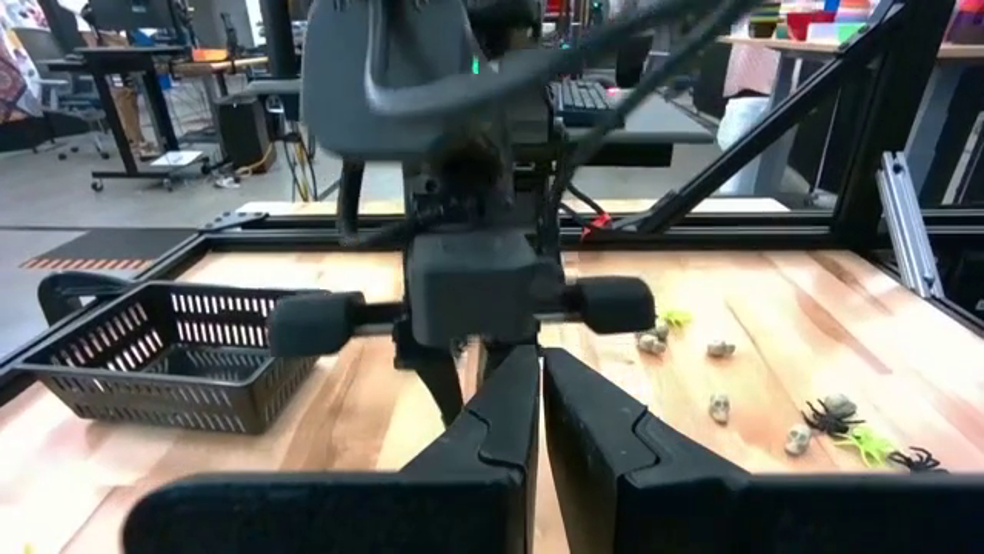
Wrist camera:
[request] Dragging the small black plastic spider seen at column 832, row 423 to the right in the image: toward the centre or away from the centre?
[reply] away from the centre
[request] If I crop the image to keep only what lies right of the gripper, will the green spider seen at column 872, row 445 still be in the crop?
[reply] yes
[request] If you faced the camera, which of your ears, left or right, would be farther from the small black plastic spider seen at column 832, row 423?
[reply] right
